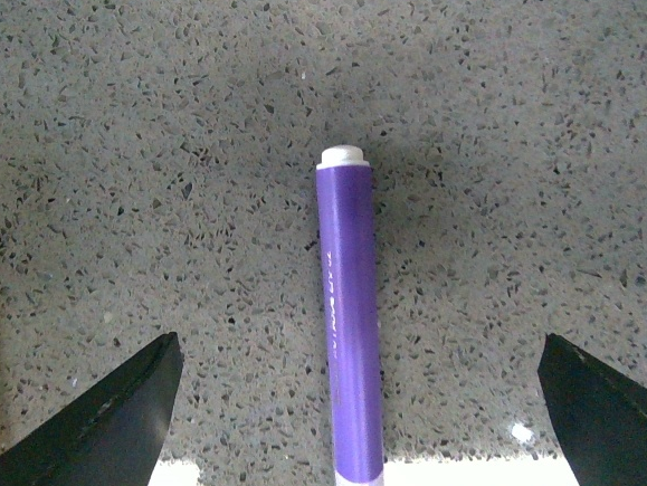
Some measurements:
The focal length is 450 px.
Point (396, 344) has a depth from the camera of 0.141 m.
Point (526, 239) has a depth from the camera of 0.142 m.
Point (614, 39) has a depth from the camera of 0.141 m.
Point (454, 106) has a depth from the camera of 0.140 m.
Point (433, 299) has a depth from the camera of 0.141 m.
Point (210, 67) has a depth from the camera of 0.136 m.
